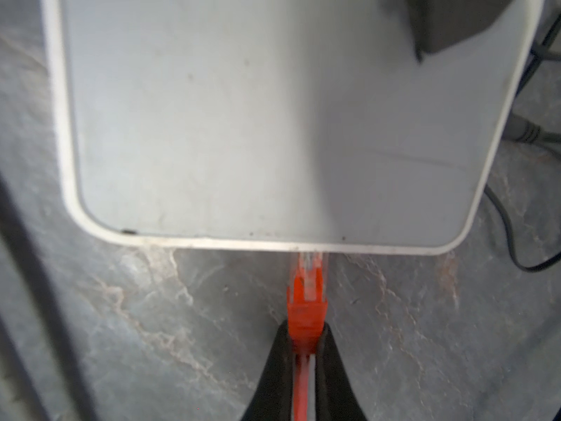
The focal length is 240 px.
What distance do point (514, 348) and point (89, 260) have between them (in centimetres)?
20.9

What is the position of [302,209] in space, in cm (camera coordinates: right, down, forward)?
(0.6, 0.0, 6.3)

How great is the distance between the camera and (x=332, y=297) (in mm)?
96

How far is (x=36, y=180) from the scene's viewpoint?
69 mm

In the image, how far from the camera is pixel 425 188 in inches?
2.70

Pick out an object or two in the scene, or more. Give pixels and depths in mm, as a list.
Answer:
- orange plug [306,298]: 78 mm
- switch [252,128]: 56 mm

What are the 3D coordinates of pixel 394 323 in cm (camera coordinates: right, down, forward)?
(5.3, 4.8, 10.6)

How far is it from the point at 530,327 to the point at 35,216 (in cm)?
22.5

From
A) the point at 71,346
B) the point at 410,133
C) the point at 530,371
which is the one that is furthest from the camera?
the point at 530,371

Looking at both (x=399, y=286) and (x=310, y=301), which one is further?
(x=399, y=286)

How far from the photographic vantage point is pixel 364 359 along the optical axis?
11.0cm

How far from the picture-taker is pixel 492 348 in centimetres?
12.5

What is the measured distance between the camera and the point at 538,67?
79mm

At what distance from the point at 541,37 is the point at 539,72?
0.01 m

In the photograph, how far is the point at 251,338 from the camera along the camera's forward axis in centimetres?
9.6

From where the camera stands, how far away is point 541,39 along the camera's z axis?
76mm

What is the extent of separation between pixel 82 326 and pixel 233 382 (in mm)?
57

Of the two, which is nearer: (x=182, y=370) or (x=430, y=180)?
(x=430, y=180)
